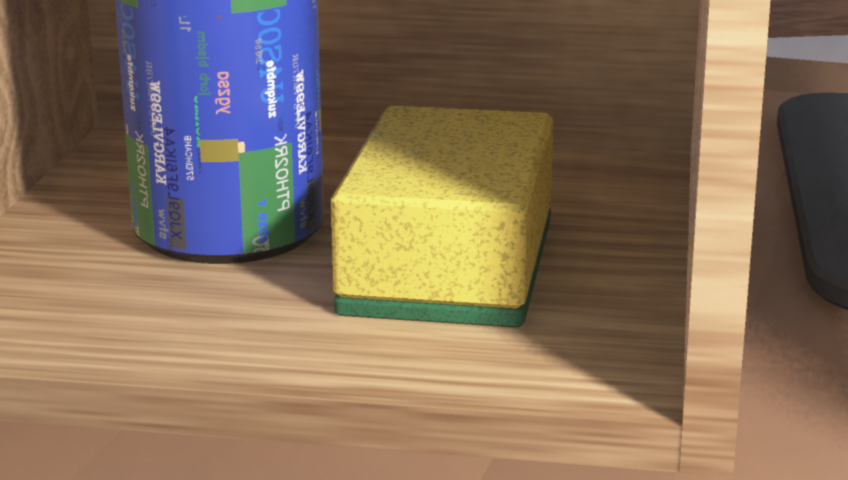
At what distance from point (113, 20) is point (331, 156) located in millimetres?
106

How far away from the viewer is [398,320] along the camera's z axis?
50.8 centimetres

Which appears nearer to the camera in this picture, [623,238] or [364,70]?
[623,238]

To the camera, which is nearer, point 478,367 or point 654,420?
point 654,420

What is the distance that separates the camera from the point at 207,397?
46.6cm

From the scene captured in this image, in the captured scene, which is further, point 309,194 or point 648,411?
point 309,194

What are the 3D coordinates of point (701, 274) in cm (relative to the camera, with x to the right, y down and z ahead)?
(7.2, 0.9, 42.8)

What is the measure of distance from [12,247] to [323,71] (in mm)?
156

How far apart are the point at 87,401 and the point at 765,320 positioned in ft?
0.72

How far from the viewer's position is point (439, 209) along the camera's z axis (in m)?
0.49

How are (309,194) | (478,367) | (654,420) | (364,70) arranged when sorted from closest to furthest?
(654,420) < (478,367) < (309,194) < (364,70)

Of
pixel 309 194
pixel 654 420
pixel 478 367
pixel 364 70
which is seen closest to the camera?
pixel 654 420

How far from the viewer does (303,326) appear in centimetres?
50.5

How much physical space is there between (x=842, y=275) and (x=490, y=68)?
0.557ft

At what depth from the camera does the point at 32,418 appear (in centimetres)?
47.8

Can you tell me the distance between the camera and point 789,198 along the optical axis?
0.64 metres

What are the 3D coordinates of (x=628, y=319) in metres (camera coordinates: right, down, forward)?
(0.063, 0.024, 0.508)

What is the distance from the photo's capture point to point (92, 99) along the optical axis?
0.68 meters

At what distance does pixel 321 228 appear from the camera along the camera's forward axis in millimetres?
578

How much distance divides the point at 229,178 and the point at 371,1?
0.460 feet

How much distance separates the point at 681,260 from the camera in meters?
0.55

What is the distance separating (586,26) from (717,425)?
234 millimetres

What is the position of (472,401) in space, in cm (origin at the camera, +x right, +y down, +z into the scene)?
(1.3, 4.5, 45.9)
